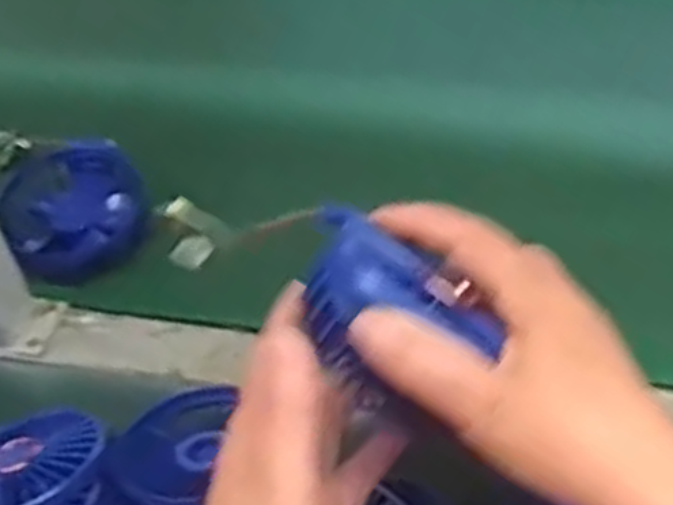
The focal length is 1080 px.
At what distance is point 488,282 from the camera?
1.297 feet

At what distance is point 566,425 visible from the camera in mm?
342

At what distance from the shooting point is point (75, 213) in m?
0.659

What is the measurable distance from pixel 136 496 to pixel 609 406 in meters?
0.252

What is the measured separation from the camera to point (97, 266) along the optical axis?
0.639 m

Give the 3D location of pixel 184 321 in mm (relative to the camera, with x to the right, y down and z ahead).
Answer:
(-87, 40, 623)

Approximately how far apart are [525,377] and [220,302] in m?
0.292

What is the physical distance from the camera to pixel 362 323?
1.228ft

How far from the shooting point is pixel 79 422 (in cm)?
54.3

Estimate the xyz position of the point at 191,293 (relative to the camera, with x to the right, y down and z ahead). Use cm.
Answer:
(-8.3, 2.4, 62.1)

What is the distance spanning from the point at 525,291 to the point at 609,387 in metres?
0.050

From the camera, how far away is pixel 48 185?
2.176 ft

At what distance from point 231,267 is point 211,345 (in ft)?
0.150

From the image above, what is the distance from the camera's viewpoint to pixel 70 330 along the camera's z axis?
24.38 inches

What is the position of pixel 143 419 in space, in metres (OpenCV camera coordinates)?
(-0.100, 0.087, 0.563)

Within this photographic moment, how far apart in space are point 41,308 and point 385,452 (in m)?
0.257

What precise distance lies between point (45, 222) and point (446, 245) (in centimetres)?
32.5

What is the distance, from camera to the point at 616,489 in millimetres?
328
